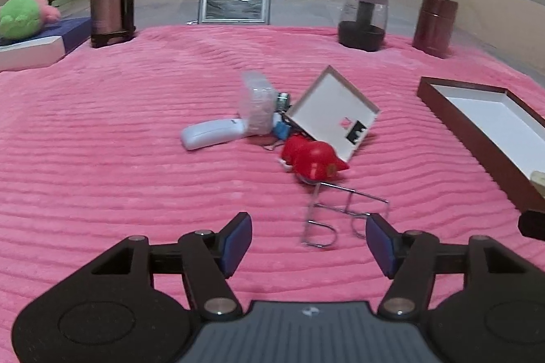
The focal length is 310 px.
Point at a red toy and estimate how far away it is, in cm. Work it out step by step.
Position in the image: (312, 160)
Edges: (305, 181), (323, 141)
Size in pixels = sqrt((323 - 305)^2 + (181 - 141)^2) = 44 px
Real size ≈ 4.4 cm
Depth = focal length * real size / size in pixels = 310 * 4.4 / 44 = 31.0 cm
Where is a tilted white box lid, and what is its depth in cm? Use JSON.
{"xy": [332, 114], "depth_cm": 35.8}
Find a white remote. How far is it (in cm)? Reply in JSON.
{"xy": [212, 133], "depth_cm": 34.2}
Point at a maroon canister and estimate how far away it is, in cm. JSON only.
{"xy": [435, 24], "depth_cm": 78.1}
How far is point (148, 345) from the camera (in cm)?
4.4
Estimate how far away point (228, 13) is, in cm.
82.4
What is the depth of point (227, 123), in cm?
35.9
